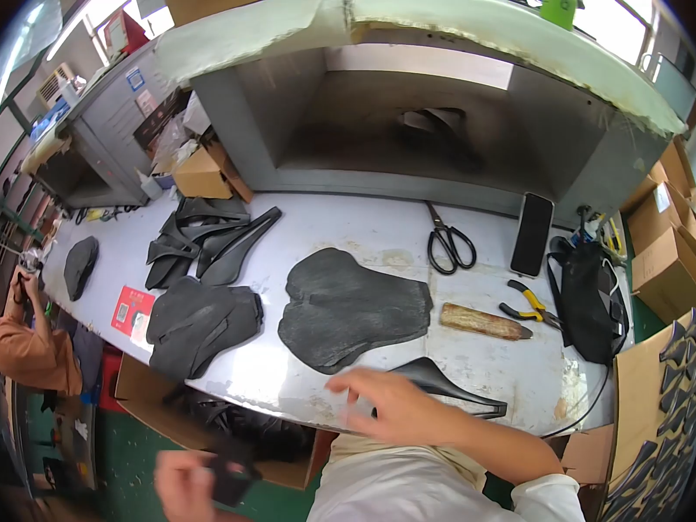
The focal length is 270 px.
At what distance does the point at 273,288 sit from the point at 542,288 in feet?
1.794

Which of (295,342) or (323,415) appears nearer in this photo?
(323,415)

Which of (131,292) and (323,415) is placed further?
(131,292)

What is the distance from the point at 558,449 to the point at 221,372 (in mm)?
1121

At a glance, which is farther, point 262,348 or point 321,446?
point 321,446

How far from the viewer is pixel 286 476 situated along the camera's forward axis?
21.76 inches

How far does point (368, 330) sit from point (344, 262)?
14.2 centimetres

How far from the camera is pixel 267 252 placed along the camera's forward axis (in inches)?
21.45

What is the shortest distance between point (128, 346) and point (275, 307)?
428mm

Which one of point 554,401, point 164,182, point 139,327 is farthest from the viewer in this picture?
point 164,182

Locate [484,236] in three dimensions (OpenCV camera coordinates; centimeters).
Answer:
(28.7, -5.4, 51.0)

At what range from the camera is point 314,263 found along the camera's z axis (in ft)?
1.691

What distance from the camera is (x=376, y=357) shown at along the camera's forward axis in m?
0.428

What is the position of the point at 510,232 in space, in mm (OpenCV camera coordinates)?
(364, -68, 516)

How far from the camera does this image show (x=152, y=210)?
66.4 cm

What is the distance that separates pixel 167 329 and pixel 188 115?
0.452 m

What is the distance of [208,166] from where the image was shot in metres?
0.564

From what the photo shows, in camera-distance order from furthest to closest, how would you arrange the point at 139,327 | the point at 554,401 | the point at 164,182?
the point at 164,182 > the point at 139,327 > the point at 554,401

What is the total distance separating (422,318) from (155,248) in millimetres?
627

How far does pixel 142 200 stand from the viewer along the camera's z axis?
647 mm

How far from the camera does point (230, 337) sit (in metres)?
0.449

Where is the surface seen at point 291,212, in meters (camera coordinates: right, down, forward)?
(-0.124, -0.108, 0.578)

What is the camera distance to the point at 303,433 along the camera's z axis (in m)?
0.849
